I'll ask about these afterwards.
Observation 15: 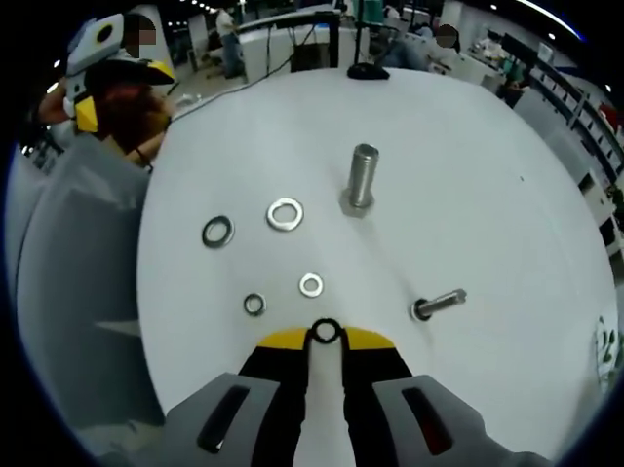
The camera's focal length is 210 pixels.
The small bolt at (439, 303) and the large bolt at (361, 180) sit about one hundred five millimetres from each other.
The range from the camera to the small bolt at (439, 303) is one hundred eleven millimetres.
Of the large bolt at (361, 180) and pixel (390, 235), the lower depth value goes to the large bolt at (361, 180).
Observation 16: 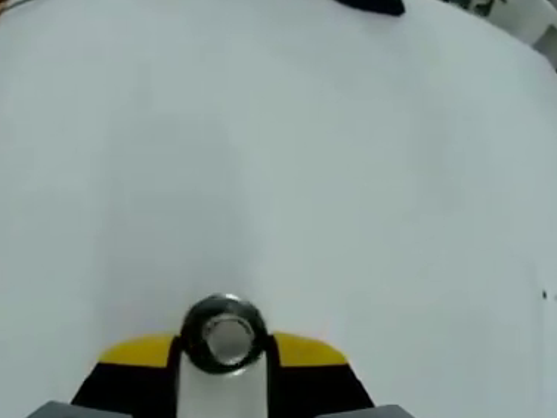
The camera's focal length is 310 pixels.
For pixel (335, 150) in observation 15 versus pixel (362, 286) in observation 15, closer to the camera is pixel (362, 286) in observation 15.
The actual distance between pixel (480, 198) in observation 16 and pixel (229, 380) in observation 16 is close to two hundred fifty-six millimetres.
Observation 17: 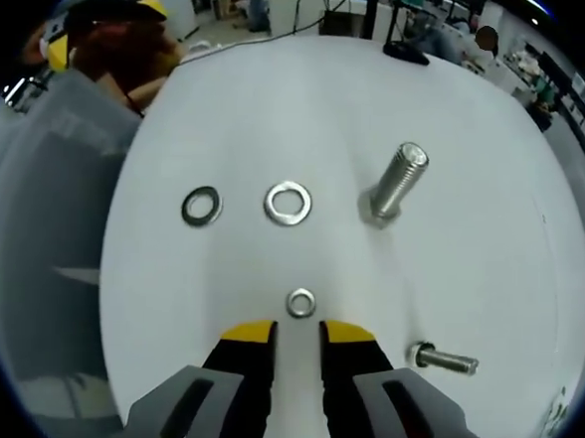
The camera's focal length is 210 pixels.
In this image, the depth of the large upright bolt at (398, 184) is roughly one hundred six millimetres.
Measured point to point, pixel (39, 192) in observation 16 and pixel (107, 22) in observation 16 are one hundred eighty-five millimetres apart.
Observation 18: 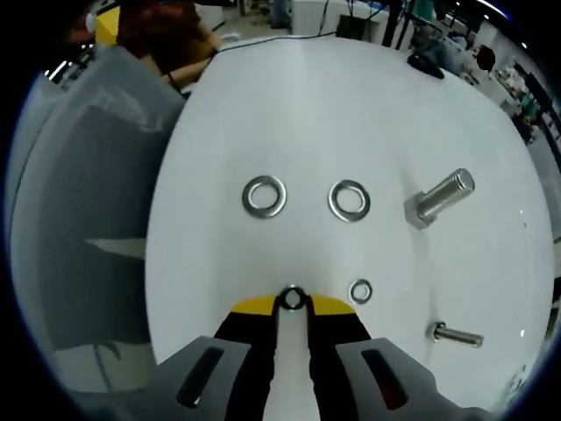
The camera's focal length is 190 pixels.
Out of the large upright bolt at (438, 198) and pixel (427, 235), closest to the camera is the large upright bolt at (438, 198).
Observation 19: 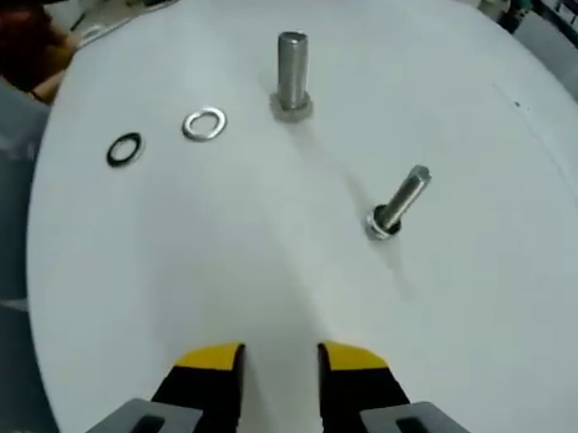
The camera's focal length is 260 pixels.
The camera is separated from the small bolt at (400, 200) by one hundred nineteen millimetres.
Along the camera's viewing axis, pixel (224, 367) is seventy-seven millimetres out.
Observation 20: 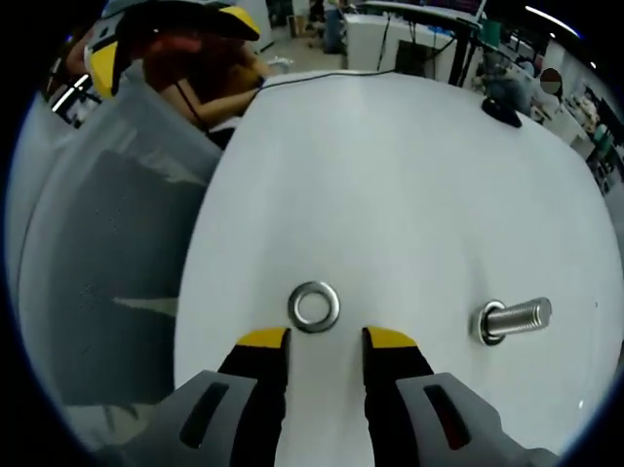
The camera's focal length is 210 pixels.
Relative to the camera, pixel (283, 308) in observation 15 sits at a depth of one hundred forty-nine millimetres.
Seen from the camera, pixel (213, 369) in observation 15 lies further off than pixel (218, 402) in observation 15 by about eighty-two millimetres.
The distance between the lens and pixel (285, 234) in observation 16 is one hundred ninety-three millimetres.
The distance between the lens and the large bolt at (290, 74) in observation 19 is one hundred fifty-four millimetres.
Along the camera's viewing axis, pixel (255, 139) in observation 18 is one hundred sixty-five millimetres out.
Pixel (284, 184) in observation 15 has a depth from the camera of two hundred seven millimetres.
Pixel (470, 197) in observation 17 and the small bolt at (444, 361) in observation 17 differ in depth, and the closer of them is the small bolt at (444, 361) in observation 17.
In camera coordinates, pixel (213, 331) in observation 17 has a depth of one hundred sixteen millimetres.
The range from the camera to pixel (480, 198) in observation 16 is two hundred forty-nine millimetres.
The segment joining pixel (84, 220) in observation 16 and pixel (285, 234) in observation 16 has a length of one hundred twenty-five millimetres.
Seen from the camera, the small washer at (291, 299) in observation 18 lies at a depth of one hundred nineteen millimetres.
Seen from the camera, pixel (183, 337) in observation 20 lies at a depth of one hundred twenty-eight millimetres.
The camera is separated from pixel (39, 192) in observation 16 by one hundred sixty-two millimetres.
